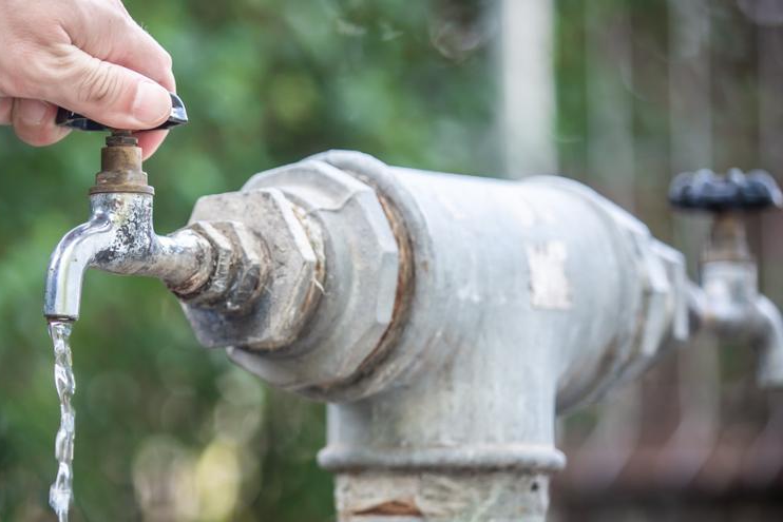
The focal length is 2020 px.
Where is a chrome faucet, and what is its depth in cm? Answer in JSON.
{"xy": [137, 238], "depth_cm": 80.0}
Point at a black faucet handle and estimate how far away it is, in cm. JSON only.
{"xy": [97, 126], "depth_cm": 79.7}
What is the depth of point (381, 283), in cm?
85.0
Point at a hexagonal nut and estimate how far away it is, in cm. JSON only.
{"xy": [344, 283], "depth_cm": 85.6}
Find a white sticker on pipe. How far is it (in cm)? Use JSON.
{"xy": [549, 275], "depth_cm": 93.8}
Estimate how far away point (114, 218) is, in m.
0.797
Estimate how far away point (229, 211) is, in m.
0.867
